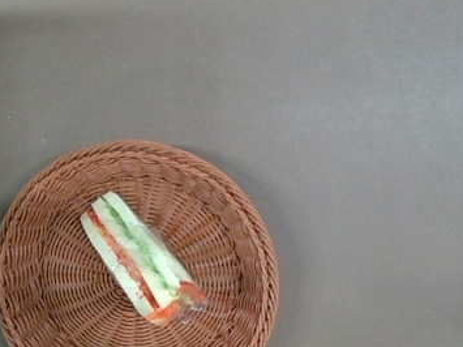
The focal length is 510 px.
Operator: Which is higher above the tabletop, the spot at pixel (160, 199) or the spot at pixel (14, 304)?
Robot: spot at pixel (14, 304)
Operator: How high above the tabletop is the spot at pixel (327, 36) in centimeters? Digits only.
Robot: 0.0
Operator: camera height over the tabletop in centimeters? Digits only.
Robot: 54.4
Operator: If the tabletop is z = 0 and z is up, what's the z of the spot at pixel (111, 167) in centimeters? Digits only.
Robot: 3.9
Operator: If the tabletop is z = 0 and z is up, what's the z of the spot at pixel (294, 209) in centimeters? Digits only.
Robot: 0.0
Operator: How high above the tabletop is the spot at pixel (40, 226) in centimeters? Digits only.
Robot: 2.7
